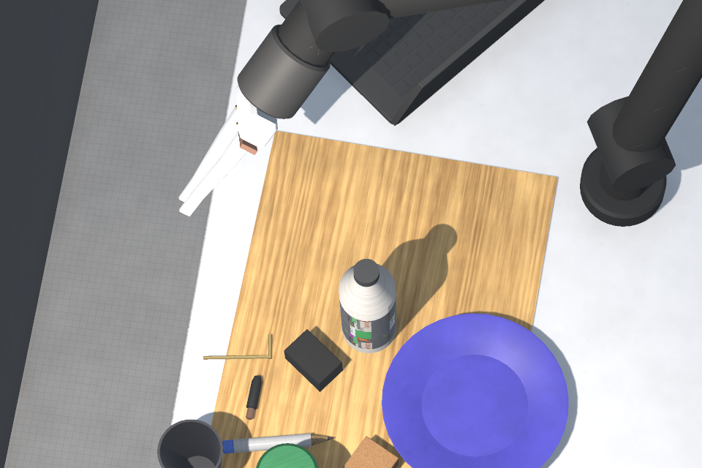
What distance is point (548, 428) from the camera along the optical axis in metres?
2.976

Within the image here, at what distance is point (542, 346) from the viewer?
300.9 centimetres

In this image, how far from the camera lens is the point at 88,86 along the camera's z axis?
397.2cm

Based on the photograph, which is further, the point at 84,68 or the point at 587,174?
the point at 84,68

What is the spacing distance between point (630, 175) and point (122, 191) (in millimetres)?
1185

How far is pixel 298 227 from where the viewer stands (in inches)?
121.76

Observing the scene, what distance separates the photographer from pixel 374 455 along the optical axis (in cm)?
295.3

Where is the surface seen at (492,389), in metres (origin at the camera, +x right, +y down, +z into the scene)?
(0.171, 0.188, 3.006)

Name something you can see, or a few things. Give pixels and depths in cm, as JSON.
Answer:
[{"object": "box", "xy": [313, 360], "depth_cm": 299.5}, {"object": "plate", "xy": [474, 395], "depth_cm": 300.3}]

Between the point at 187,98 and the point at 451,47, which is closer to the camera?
the point at 451,47

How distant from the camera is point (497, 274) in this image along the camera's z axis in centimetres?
306.4

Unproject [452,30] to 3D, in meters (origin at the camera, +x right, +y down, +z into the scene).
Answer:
(0.130, -0.261, 3.174)

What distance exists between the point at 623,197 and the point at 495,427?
327 mm

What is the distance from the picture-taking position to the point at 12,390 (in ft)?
12.242

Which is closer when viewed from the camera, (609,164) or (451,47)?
(609,164)

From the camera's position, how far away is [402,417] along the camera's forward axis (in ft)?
9.798

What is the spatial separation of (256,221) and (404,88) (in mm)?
256

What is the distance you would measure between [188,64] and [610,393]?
4.017 ft
